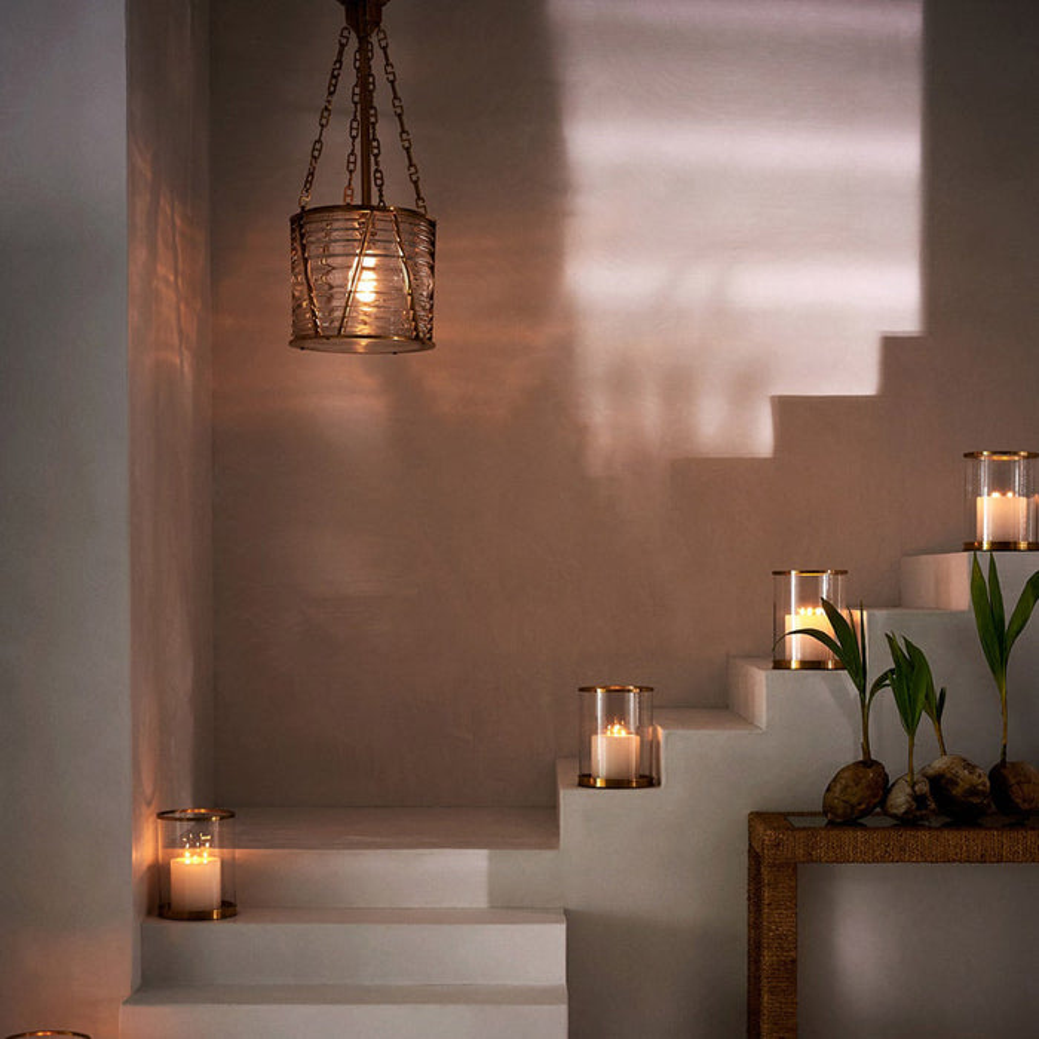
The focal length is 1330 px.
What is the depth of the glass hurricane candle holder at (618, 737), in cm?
275.8
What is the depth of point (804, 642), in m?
2.785
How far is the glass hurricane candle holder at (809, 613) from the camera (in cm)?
281.8
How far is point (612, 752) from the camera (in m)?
2.719
